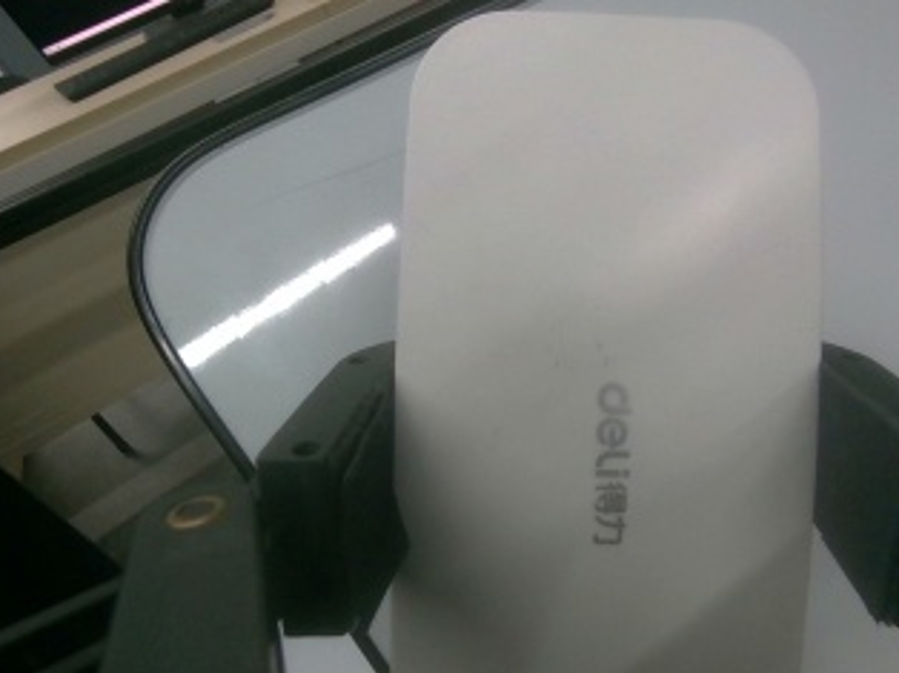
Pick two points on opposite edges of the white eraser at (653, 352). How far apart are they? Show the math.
Real size ≈ 5.6 cm
Edges: (398, 348), (816, 355)
Apparent size = √((816 - 398)² + (355 - 348)²) = 418 px
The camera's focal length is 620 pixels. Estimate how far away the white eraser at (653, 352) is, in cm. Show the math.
Distance from the camera = focal length × real size / apparent size = 620 × 5.6 / 418 = 8.3 cm
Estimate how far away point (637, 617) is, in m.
0.081
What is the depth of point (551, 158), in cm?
8.4
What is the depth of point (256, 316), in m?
0.138
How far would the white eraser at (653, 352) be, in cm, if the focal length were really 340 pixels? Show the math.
Distance from the camera = focal length × real size / apparent size = 340 × 5.6 / 418 = 4.6 cm
